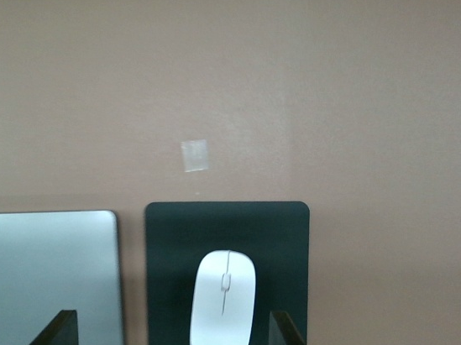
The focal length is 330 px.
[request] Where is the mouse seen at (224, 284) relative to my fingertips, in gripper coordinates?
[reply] 3.9 cm right, 3.7 cm down and 14.9 cm forward
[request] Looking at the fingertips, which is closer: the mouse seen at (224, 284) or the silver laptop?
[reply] The mouse
